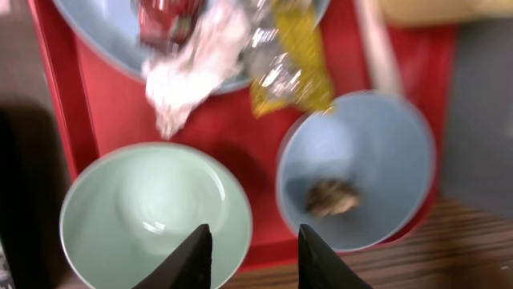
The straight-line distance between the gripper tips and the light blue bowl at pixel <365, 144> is 16.7 cm.
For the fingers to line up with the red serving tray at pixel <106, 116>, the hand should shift 11.0 cm left.
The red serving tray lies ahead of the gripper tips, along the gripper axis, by 11.0 cm.
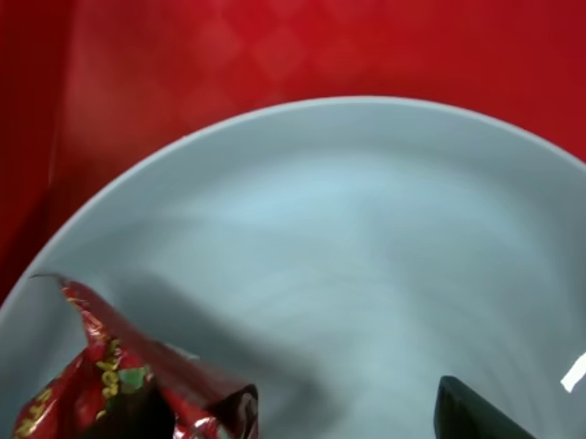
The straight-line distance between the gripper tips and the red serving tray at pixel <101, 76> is 10.0 cm.
